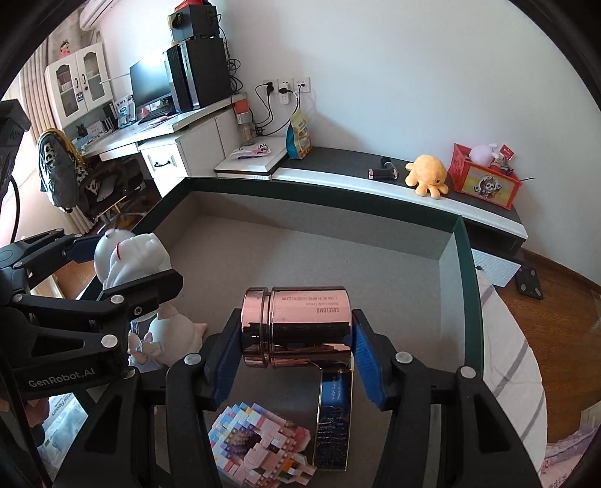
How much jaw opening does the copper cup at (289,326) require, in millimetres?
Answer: 50 mm
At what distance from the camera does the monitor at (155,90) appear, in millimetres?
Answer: 950 mm
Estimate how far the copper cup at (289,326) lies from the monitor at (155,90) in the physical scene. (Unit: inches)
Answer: 64 in
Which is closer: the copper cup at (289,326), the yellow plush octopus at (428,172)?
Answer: The copper cup
